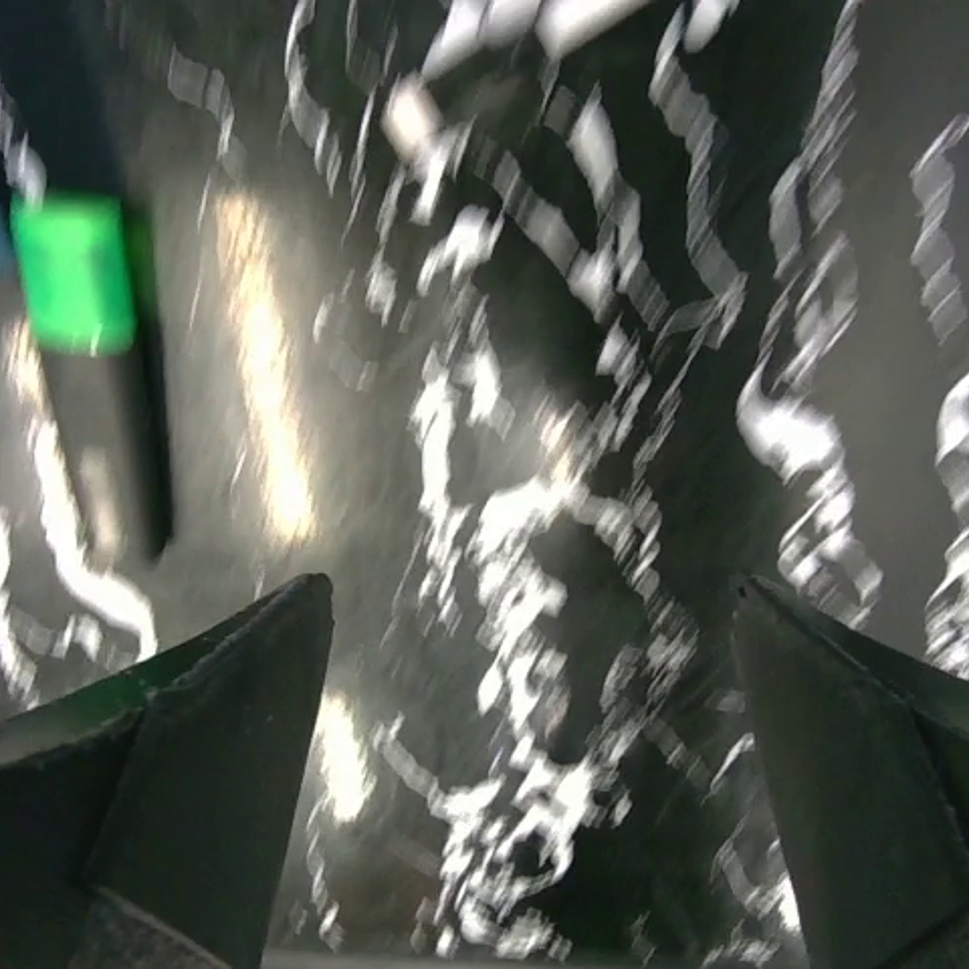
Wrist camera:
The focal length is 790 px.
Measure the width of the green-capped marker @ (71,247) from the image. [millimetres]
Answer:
~26 mm
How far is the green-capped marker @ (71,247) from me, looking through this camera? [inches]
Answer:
~7.7 in
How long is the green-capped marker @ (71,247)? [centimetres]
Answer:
~10.1 cm
